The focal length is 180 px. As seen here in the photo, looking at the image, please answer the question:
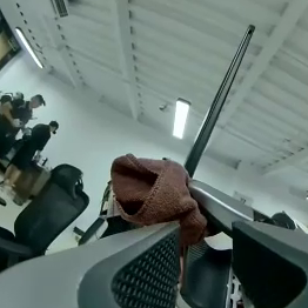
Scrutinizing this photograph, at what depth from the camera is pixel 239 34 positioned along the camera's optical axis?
1.29m

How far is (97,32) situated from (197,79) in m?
1.68

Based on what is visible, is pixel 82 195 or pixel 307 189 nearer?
pixel 82 195

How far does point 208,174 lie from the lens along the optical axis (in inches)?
144.38

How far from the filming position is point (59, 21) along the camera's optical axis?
2.56 metres

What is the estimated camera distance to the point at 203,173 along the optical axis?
367.7cm

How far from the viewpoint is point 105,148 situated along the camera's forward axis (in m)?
3.93

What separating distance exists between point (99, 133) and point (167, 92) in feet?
6.45

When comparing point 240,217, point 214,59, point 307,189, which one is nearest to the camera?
point 240,217

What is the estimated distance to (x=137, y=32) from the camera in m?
1.97

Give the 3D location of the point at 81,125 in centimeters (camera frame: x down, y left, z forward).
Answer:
(-61.8, 165.8, 408.7)

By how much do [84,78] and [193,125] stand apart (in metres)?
2.75

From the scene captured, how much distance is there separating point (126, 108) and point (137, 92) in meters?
0.90

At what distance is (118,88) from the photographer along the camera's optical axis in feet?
11.61

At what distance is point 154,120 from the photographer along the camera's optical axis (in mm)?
3966

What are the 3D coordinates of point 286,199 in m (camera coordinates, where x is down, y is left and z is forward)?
(1.168, -2.965, 3.346)

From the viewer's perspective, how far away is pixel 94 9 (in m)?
1.98

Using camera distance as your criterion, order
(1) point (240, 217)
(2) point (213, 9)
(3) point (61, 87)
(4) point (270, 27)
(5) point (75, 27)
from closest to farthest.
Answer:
(1) point (240, 217) < (4) point (270, 27) < (2) point (213, 9) < (5) point (75, 27) < (3) point (61, 87)

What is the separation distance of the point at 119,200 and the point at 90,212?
3787mm

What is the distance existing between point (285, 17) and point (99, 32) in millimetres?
2454

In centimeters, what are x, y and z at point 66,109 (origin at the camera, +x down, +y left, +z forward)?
(-98.3, 211.3, 417.3)

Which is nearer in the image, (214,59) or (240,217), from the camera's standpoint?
(240,217)

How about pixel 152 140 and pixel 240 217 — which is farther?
pixel 152 140
